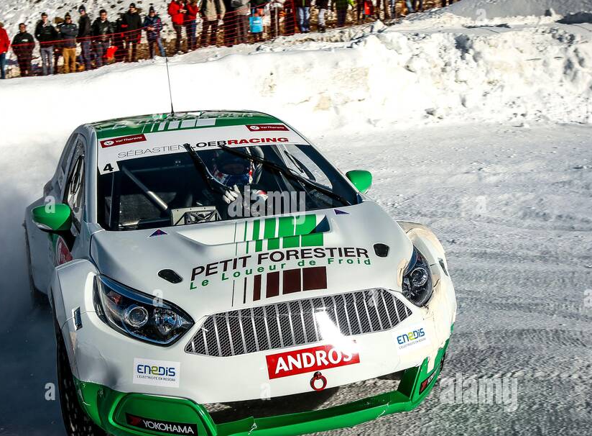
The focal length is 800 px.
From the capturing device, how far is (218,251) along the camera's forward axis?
12.5ft

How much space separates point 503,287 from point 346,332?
9.99 ft

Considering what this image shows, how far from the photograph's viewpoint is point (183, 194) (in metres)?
4.75

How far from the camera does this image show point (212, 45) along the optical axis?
19867 mm

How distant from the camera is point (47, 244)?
516cm

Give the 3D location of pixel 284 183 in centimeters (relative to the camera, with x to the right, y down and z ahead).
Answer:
(-7, -21, 487)

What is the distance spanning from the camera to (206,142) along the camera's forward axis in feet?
16.3

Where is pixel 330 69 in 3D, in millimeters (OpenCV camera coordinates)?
(527, -2306, 12616)

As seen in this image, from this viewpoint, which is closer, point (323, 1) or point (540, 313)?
point (540, 313)

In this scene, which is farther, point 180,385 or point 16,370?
point 16,370

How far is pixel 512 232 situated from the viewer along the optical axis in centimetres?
763

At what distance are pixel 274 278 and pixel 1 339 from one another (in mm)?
2956

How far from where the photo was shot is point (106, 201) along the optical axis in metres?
4.48

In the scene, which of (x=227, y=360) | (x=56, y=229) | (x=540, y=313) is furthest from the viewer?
(x=540, y=313)

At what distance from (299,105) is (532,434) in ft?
29.9

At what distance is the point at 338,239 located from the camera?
3.92m

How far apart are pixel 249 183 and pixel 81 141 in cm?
130

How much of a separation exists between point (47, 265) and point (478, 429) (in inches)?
114

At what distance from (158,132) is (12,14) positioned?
25141 millimetres

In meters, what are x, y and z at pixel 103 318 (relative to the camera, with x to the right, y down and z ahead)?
(-0.86, 0.45, 3.58)

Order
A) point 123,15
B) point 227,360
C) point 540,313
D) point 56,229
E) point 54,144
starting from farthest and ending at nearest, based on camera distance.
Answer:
1. point 123,15
2. point 54,144
3. point 540,313
4. point 56,229
5. point 227,360

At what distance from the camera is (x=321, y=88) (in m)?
12.6
